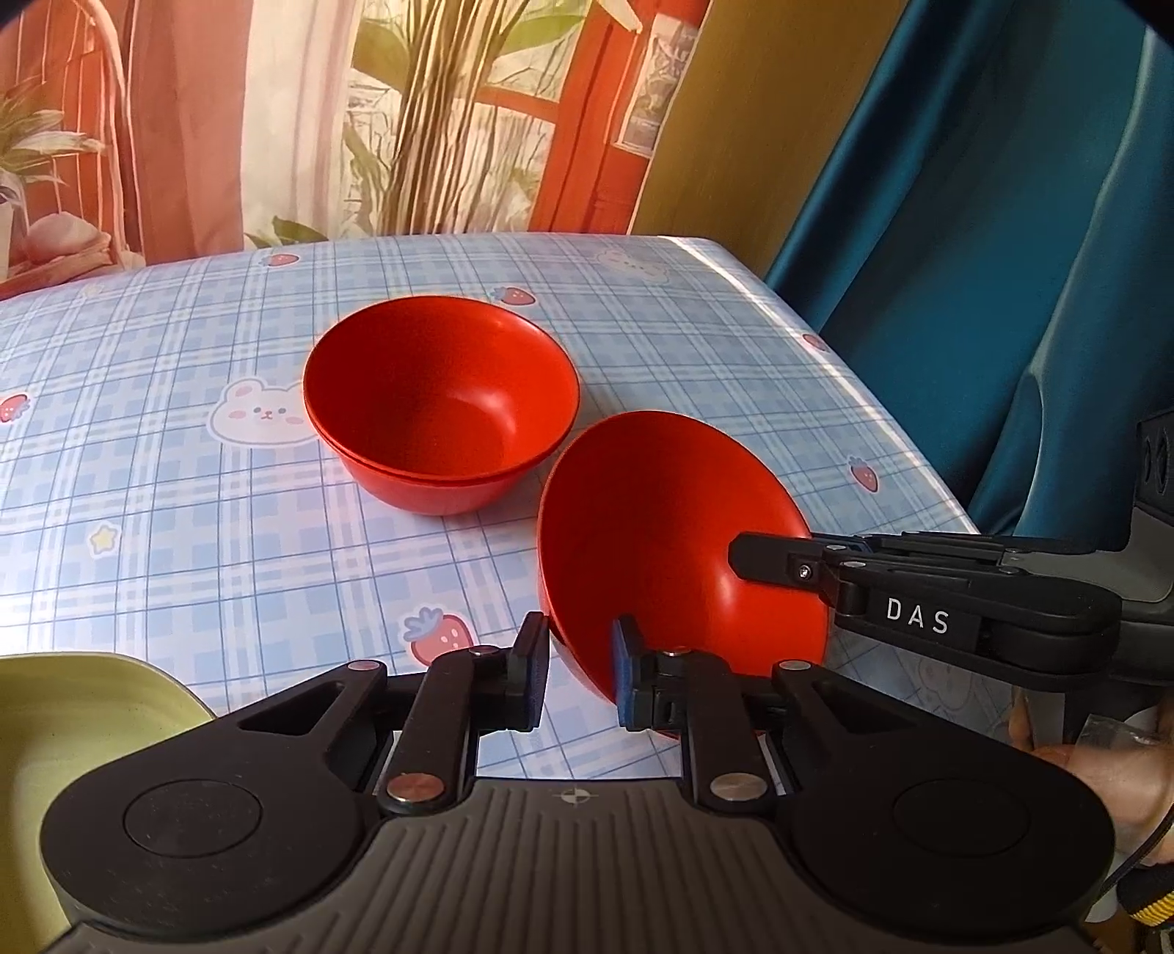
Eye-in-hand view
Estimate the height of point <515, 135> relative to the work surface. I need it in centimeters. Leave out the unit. 7.5
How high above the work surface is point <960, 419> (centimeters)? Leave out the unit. 3.8
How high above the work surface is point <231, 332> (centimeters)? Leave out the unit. 0.0
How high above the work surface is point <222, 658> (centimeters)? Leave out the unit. 0.0
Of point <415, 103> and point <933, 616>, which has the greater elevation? point <933, 616>
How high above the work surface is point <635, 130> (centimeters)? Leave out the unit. 10.1
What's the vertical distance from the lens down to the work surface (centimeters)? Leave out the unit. 20.7
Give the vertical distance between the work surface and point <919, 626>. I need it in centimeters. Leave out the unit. 11.6
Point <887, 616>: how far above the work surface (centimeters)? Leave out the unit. 10.9
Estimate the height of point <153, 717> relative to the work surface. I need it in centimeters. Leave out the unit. 1.8
